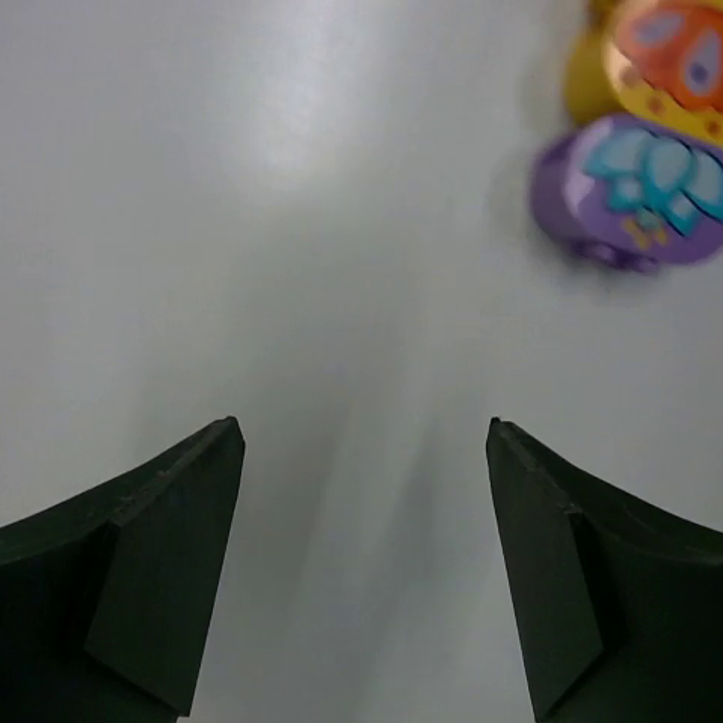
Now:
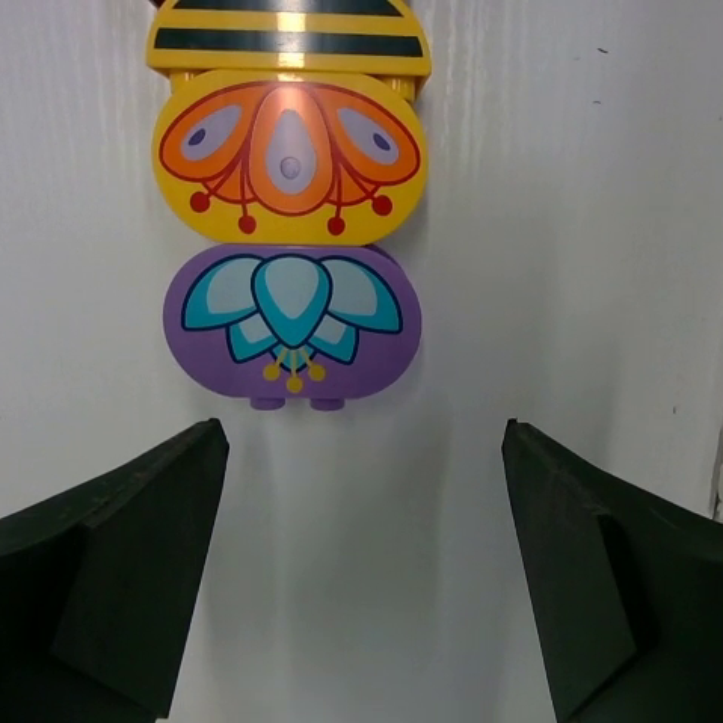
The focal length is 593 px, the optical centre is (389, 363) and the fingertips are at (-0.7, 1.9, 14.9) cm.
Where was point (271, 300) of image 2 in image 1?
[649, 169]
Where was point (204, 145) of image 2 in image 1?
[649, 36]
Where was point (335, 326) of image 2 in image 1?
[685, 204]
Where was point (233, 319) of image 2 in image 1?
[618, 175]
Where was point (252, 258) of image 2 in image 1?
[649, 133]
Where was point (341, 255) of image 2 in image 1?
[708, 151]
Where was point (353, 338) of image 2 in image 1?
[694, 218]
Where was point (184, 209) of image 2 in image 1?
[618, 79]
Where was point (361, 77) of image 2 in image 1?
out of view
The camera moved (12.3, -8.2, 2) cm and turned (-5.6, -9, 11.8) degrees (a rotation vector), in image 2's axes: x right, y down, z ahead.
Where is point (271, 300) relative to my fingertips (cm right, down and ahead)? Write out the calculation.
In image 1: (649, 169)
Lens distortion: small
Corrected for the turn = (649, 169) rotated by (5.6, 9, -11.8) degrees = (724, 16)
Parallax in x = 724 - 271 = 453 px
Pixels from centre = 724 - 389 = 335 px
Depth = (focal length * move right - pixels from centre * move ahead) / parallax = (593 * 12.3 - 335 * 2) / 453 = (7293.9 - 670) / 453 = 6623.9 / 453 = 14.6 cm
Right of the camera = (x - centre x) * depth / focal length = (271 - 389) * 14.6 / 593 = -2.9 cm
Down from the camera = (y - centre y) * depth / focal length = (300 - 363) * 14.6 / 593 = -1.6 cm
From the fingertips = (right, down, depth) - fingertips = (-2.9, -1.6, 14.6) - (-0.7, 1.9, 14.9) = (-2.2, -3.5, -0.3) cm
If I closed now, would that point be between the fingertips? no
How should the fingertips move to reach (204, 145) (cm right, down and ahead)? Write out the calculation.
In image 1: (649, 36)
Lens distortion: small
Corrected for the turn = (649, 36) rotated by (5.6, 9, -11.8) degrees = (699, -141)
Parallax in x = 699 - 204 = 495 px
Pixels from centre = 699 - 389 = 310 px
Depth = (focal length * move right - pixels from centre * move ahead) / parallax = (593 * 12.3 - 310 * 2) / 495 = (7293.9 - 620) / 495 = 6673.9 / 495 = 13.5 cm
Right of the camera = (x - centre x) * depth / focal length = (204 - 389) * 13.5 / 593 = -4.2 cm
Down from the camera = (y - centre y) * depth / focal length = (145 - 363) * 13.5 / 593 = -5.0 cm
From the fingertips = (right, down, depth) - fingertips = (-4.2, -5.0, 13.5) - (-0.7, 1.9, 14.9) = (-3.5, -6.9, -1.4) cm
If I closed now, would that point be between the fingertips? no
